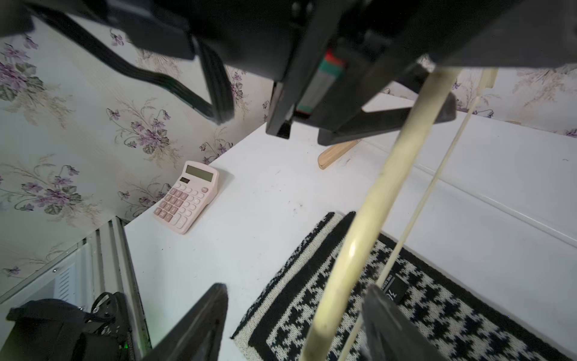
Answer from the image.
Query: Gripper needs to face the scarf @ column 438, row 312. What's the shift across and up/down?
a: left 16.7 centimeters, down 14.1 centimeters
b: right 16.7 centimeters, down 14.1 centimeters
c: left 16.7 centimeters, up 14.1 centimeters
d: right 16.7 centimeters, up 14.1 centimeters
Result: b
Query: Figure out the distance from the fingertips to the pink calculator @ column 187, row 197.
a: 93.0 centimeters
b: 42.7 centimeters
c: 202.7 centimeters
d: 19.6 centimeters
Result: b
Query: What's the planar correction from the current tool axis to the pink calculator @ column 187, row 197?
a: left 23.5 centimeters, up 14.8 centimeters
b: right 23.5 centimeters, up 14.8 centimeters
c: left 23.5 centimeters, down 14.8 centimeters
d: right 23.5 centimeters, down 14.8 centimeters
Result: c
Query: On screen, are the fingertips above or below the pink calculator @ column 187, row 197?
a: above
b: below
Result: b
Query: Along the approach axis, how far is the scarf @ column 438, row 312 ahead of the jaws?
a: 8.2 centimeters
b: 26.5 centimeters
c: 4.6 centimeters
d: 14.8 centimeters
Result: a
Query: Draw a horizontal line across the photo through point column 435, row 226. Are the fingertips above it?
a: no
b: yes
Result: a
